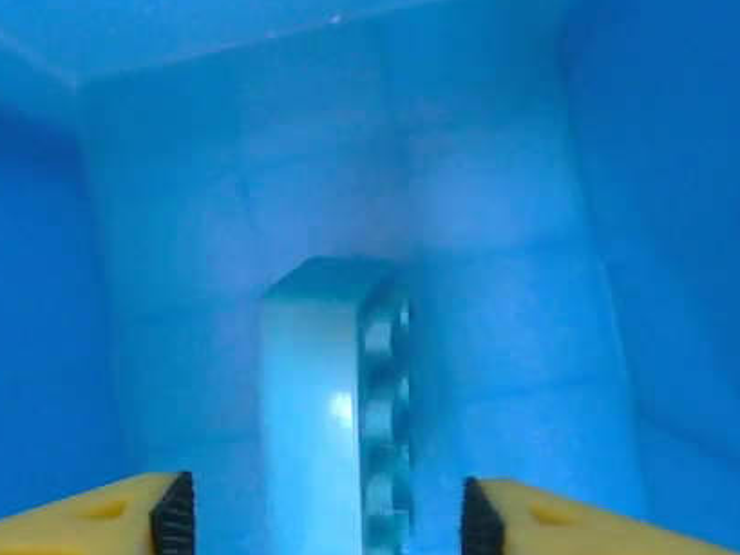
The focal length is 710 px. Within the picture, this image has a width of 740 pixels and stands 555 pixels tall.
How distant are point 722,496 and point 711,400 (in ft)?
0.060

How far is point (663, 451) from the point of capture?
156 millimetres

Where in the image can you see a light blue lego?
[333, 427]

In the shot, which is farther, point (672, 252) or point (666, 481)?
point (666, 481)

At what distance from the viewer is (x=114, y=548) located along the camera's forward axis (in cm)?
6.9

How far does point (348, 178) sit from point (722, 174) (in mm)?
95

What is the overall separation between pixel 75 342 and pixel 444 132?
0.103m

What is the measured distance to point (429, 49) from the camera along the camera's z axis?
0.178 metres

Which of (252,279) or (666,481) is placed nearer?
(666,481)

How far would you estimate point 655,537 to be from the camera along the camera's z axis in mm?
76

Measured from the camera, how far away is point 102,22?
0.151 metres

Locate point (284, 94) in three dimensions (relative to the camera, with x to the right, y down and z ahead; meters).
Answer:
(-0.022, -0.047, 0.181)

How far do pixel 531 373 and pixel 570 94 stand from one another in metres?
0.067

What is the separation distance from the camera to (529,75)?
6.89 inches

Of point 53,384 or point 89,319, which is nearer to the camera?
point 53,384

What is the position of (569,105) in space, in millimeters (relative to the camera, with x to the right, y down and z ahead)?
(46, -40, 168)

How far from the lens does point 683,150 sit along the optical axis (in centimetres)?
11.6

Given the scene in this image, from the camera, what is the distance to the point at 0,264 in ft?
0.462
